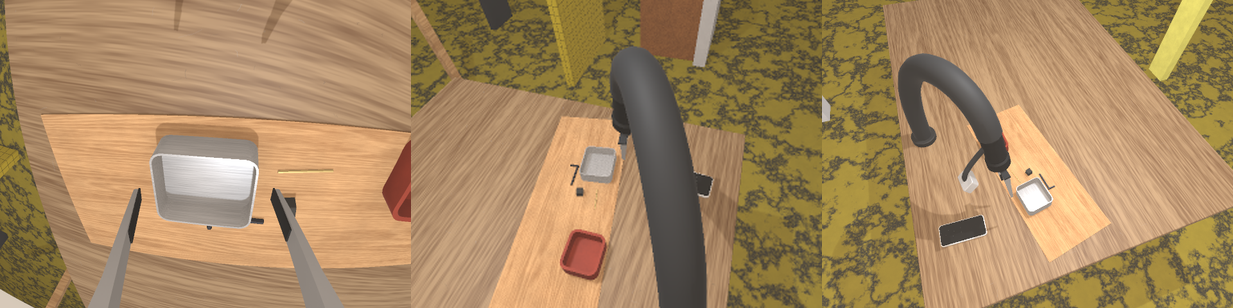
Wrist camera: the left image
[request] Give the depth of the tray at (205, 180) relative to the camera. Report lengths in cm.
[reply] 28.9cm.
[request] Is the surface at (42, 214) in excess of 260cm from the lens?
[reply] No.
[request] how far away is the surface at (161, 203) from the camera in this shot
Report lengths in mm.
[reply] 289mm.
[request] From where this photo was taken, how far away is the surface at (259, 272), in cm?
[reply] 38.6cm.
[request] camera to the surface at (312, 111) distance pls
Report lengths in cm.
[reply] 23.3cm.
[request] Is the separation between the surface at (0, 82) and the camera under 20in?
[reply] No.
